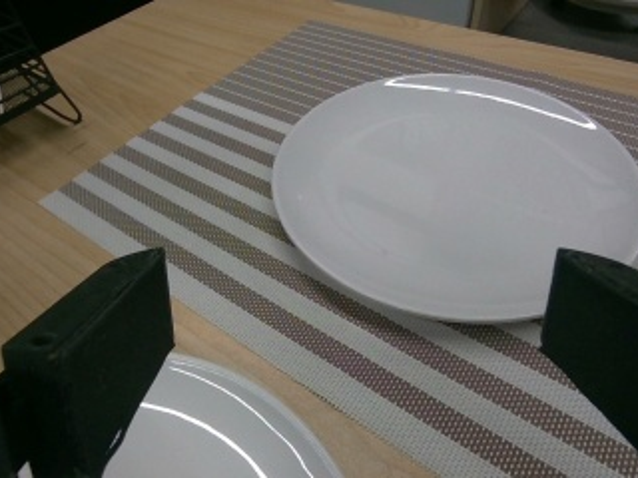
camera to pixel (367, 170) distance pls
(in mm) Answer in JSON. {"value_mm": 269}
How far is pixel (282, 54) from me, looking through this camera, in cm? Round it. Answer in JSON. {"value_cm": 38}
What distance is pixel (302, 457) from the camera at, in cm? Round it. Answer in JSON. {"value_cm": 15}
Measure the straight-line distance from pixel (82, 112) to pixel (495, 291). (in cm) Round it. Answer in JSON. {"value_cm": 33}
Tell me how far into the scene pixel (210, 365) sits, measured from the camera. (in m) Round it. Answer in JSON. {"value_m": 0.17}
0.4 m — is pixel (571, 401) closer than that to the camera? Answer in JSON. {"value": true}
